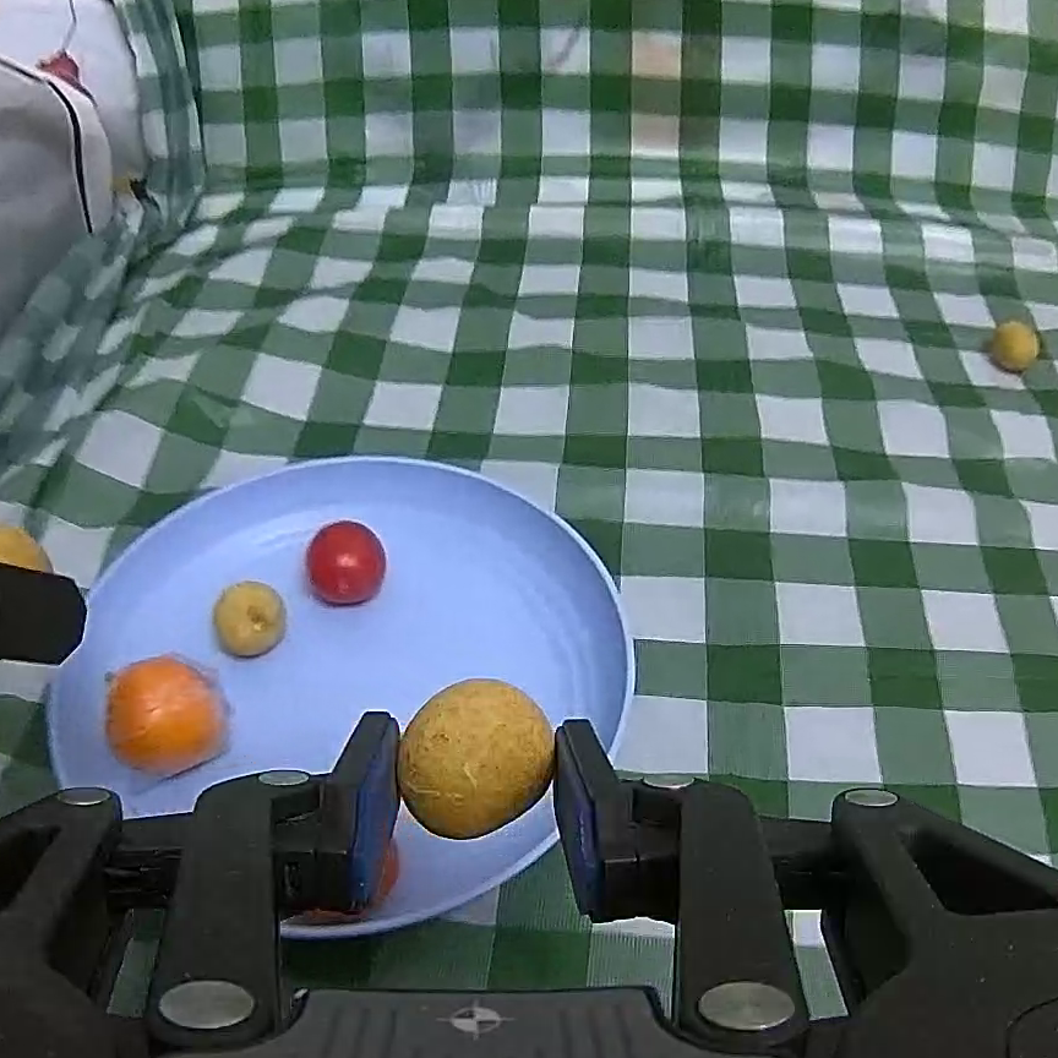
(1) Starting a slow upward pan at the bottom of the picture, which would a viewer see before the other: the similar yellow-brown fruit @ (475, 764) or the small yellow fruit @ (1014, 344)?
(A) the small yellow fruit (B) the similar yellow-brown fruit
Solution: B
(2) With image rows numbered from the top starting at zero, is the row number of the red fruit @ (347, 562) larger than that of the similar yellow-brown fruit @ (475, 764)?
(A) yes (B) no
Solution: B
(3) Suppose wrapping paper unrolled sideways across the frame reached the similar yellow-brown fruit @ (475, 764) first and the small yellow fruit @ (1014, 344) second. Which edge, right or left, did it start at?
(A) right (B) left
Solution: B
(4) Approaching the red fruit @ (347, 562) to sweep it apart from the small yellow fruit @ (1014, 344): come at it from the left or right, in camera terms?
(A) right (B) left
Solution: A
(5) Using a camera frame where z increases straight out from the lens, is the z value of the red fruit @ (347, 562) smaller than that of the similar yellow-brown fruit @ (475, 764)?
(A) yes (B) no
Solution: B
